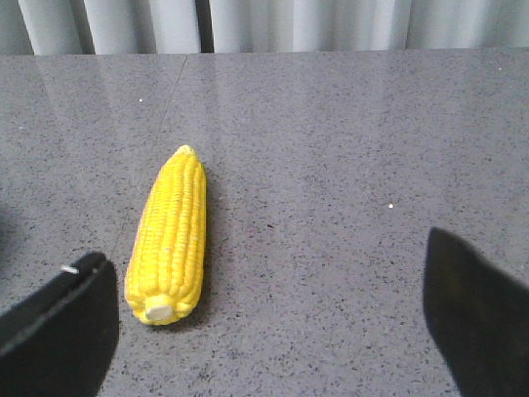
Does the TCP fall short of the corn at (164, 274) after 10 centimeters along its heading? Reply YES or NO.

YES.

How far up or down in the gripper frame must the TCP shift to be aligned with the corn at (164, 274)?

Go 10.5 centimeters down.

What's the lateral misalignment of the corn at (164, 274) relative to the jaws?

My estimate is 6.6 centimeters left.

